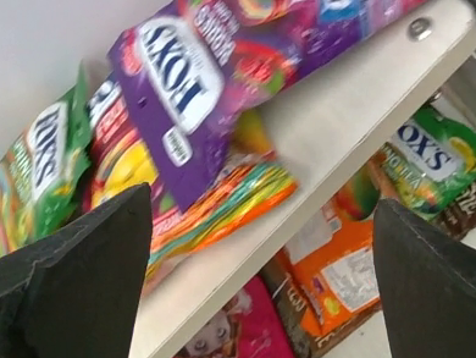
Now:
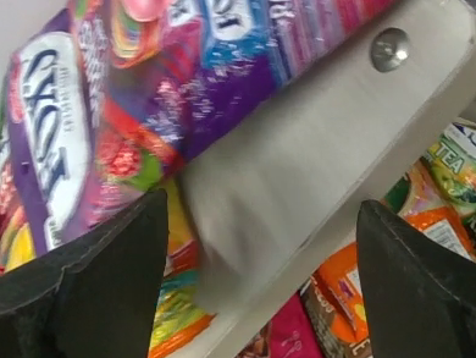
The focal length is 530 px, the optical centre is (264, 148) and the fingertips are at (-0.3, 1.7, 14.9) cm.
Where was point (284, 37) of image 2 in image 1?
[369, 10]
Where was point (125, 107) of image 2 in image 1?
[263, 43]
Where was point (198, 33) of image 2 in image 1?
[314, 5]
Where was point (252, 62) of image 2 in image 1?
[348, 22]
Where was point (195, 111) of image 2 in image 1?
[310, 48]
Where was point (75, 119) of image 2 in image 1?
[203, 61]
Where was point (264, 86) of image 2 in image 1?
[353, 37]
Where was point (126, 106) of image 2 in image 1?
[263, 42]
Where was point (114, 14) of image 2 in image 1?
out of view
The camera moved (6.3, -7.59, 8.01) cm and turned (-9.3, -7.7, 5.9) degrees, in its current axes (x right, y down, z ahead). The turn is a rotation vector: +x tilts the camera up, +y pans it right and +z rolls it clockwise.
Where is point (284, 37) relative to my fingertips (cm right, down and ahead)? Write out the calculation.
Match in image 1: (369, 10)
Lens distortion: small
With the camera's turn undone = (369, 10) rotated by (9.3, 7.7, -5.9) degrees = (433, -109)
Parallax in x = 433 − 284 = 149 px
Pixels from centre = 433 − 264 = 169 px
Depth = (focal length × move right − pixels from centre × move ahead) / parallax = (530 × 6.3 − 169 × 8.01) / 149 = (3339 − 1353.69) / 149 = 1985.31 / 149 = 13.3 cm
Right of the camera = (x − centre x) × depth / focal length = (284 − 264) × 13.3 / 530 = 0.5 cm
Down from the camera = (y − centre y) × depth / focal length = (37 − 148) × 13.3 / 530 = -2.8 cm
From the fingertips = (right, down, depth) − fingertips = (0.5, -2.8, 13.3) − (-0.3, 1.7, 14.9) = (0.8, -4.5, -1.6) cm
Is that point where the fingertips would close? no
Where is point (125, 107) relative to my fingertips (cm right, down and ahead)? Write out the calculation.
Match in image 1: (263, 43)
Lens distortion: small
With the camera's turn undone = (263, 43) rotated by (9.3, 7.7, -5.9) degrees = (320, -54)
Parallax in x = 320 − 125 = 195 px
Pixels from centre = 320 − 264 = 56 px
Depth = (focal length × move right − pixels from centre × move ahead) / parallax = (530 × 6.3 − 56 × 8.01) / 195 = (3339 − 448.56) / 195 = 2890.44 / 195 = 14.8 cm
Right of the camera = (x − centre x) × depth / focal length = (125 − 264) × 14.8 / 530 = -3.9 cm
Down from the camera = (y − centre y) × depth / focal length = (107 − 148) × 14.8 / 530 = -1.1 cm
From the fingertips = (right, down, depth) − fingertips = (-3.9, -1.1, 14.8) − (-0.3, 1.7, 14.9) = (-3.6, -2.8, -0.1) cm
Is that point where the fingertips would close? no
